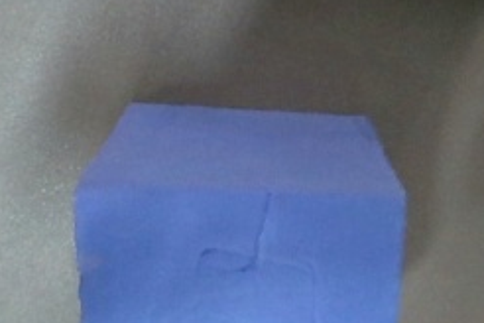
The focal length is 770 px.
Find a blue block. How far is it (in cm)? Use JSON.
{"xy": [241, 233], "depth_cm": 14.4}
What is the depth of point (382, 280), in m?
0.146
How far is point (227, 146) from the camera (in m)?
0.169
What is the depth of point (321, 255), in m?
0.145
